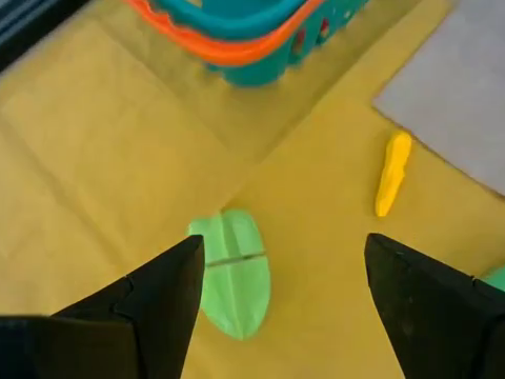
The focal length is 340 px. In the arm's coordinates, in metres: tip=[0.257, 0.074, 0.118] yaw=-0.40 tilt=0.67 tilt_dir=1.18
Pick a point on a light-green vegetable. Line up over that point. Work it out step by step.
Light-green vegetable: pixel (234, 271)
Going straight down, the gripper lands at: (266, 277)
Error right in the image ≈ -0.019 m
Error up in the image ≈ 0.004 m
Image right, in the arm's axes = (cos(yaw), sin(yaw)) = (cos(-0.40), sin(-0.40)) = (0.921, -0.389)
Image up, in the arm's axes = (-sin(yaw), cos(yaw)) = (0.389, 0.921)
Move = error right · image right + error up · image up = -0.019 · (0.921, -0.389) + 0.004 · (0.389, 0.921) = (-0.016, 0.011) m
Target = tip + move = (0.257, 0.074) + (-0.016, 0.011) = (0.241, 0.085) m
Length of the move = √((-0.016)² + 0.011²) = 0.019 m
Already lined up (within 0.02 m)? 0.019 < 0.02, so yes
